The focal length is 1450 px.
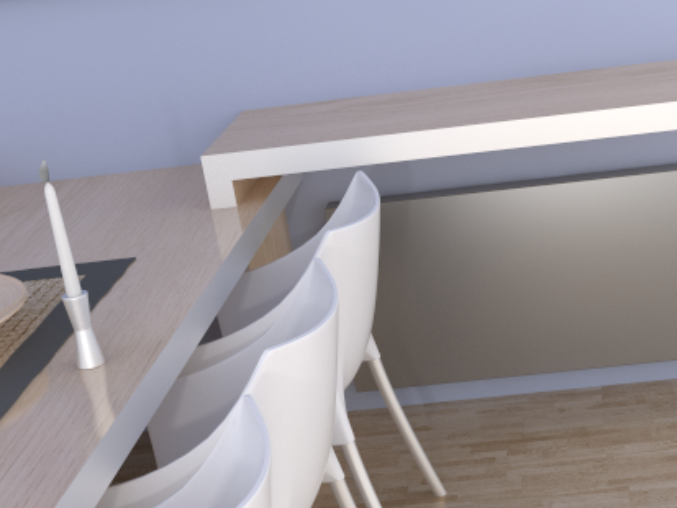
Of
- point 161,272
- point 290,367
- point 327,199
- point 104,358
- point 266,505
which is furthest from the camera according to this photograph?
point 327,199

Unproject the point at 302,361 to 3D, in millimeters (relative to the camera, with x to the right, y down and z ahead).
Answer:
(-54, 164, 2231)

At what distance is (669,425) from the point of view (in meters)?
3.49

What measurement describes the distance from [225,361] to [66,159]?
1.32 meters

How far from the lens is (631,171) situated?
11.6 feet

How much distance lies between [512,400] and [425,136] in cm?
93

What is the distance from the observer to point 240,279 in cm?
323

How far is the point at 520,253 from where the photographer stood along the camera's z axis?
362 centimetres

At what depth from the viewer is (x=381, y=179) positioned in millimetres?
3695

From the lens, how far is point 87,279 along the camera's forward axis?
9.54ft

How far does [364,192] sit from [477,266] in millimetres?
663

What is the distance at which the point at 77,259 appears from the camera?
10.1ft

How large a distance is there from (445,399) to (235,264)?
108 cm

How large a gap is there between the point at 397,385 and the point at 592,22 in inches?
41.5

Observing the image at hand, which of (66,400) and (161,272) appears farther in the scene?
(161,272)

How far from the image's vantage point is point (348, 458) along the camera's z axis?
9.31 feet

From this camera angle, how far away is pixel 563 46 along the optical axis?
139 inches

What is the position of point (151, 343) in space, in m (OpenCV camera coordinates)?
(-0.31, 0.15, 2.50)

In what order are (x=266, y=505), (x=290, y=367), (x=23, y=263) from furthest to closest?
(x=23, y=263)
(x=290, y=367)
(x=266, y=505)

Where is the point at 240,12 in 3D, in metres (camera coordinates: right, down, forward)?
(-0.24, -0.59, 3.62)

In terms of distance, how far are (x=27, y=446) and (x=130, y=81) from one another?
1.71m

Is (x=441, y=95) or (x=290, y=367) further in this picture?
(x=441, y=95)

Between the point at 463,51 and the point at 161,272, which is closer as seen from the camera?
the point at 161,272
